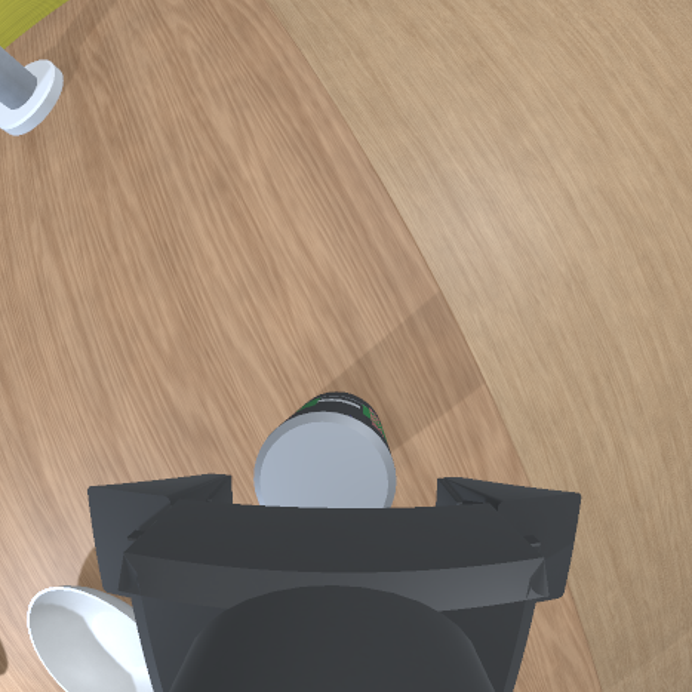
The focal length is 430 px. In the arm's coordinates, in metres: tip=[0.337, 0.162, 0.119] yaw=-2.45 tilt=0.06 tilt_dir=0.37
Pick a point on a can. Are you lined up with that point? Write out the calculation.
Can: pixel (326, 458)
Where the gripper would land: (338, 469)
Offset right in the image: about -0.006 m
Offset up in the image: about 0.005 m
Image right, in the arm's axes = (cos(yaw), sin(yaw)) = (cos(-2.45), sin(-2.45)) = (-0.770, -0.638)
Image up, in the arm's axes = (-sin(yaw), cos(yaw)) = (0.638, -0.770)
Move = offset right * image right + offset up * image up = -0.006 * (-0.770, -0.638) + 0.005 * (0.638, -0.770) = (0.008, 0.000) m
Goal = tip + move = (0.337, 0.162) + (0.008, 0.000) = (0.345, 0.162) m
Length of the move = sqrt(0.008^2 + 0.000^2) = 0.008 m
Lined up (within 0.02 m)? 0.008 < 0.02, so yes
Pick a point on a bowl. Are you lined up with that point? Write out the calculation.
Bowl: pixel (94, 652)
Where the gripper would land: (338, 469)
Offset right in the image: about -0.251 m
Offset up in the image: about -0.257 m
Image right, in the arm's axes = (cos(yaw), sin(yaw)) = (cos(-2.45), sin(-2.45)) = (-0.770, -0.638)
Image up, in the arm's axes = (-sin(yaw), cos(yaw)) = (0.638, -0.770)
Move = offset right * image right + offset up * image up = -0.251 * (-0.770, -0.638) + (-0.257) * (0.638, -0.770) = (0.029, 0.358) m
Goal = tip + move = (0.337, 0.162) + (0.029, 0.358) = (0.366, 0.520) m
Length of the move = sqrt(0.029^2 + 0.358^2) = 0.359 m
Lined up (within 0.02 m)? 0.359 >= 0.02, so no
